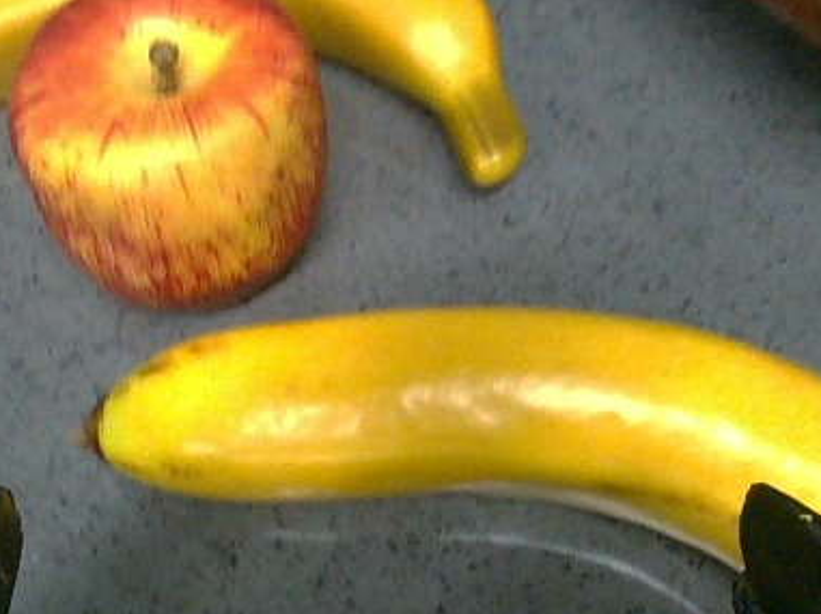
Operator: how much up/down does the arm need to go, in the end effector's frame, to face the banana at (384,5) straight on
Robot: 3.0 centimetres up in the tool frame.
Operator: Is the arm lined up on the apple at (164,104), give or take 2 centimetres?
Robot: nope
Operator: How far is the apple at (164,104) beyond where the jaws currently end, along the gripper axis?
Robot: Estimated 8.9 centimetres.
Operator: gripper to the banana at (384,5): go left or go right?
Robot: It's right for the banana at (384,5).
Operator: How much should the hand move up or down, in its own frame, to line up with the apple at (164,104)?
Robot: You'd move 2.2 centimetres up.
